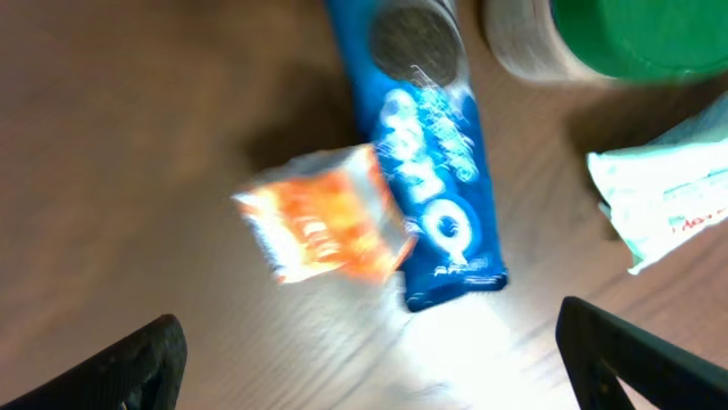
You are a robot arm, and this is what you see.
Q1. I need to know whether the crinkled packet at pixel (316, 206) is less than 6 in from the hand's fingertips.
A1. yes

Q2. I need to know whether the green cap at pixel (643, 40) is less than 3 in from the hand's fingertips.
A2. no

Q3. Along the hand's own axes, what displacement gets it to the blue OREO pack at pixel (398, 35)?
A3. 0.7 in right, then 2.8 in up, then 4.4 in forward

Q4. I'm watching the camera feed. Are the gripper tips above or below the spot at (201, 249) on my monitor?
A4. below

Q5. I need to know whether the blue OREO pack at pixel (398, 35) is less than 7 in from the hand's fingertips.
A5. yes

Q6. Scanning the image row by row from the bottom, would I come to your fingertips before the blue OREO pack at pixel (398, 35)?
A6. yes

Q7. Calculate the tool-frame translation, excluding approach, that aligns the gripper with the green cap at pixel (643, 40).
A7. 3.7 in right, then 2.8 in up

